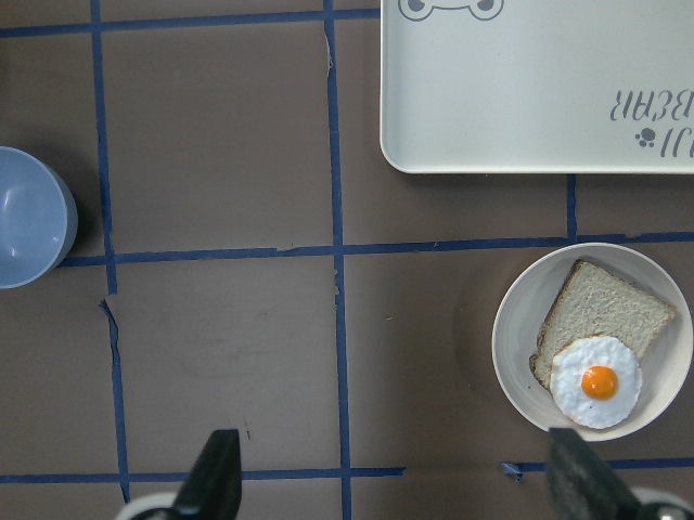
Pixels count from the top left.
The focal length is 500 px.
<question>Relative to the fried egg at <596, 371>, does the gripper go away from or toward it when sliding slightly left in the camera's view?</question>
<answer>away from</answer>
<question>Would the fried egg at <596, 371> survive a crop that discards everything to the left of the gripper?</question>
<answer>yes</answer>
